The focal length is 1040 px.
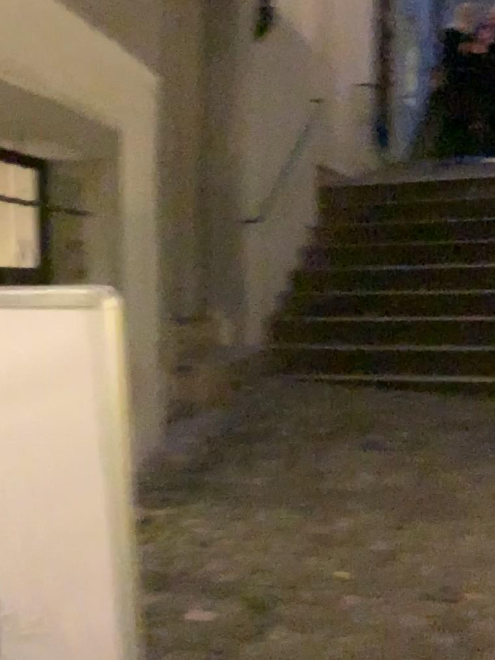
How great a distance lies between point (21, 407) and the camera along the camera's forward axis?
5.94ft

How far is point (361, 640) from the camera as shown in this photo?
293 centimetres

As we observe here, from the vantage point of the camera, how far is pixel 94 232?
171 inches

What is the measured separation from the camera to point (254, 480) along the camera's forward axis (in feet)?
14.5

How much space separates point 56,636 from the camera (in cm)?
189

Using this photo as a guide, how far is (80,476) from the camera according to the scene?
5.95ft

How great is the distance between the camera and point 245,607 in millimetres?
3150

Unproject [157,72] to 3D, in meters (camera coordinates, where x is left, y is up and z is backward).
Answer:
(0.42, 1.20, -4.86)

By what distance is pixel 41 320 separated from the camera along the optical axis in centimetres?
177

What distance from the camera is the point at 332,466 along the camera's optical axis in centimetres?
459
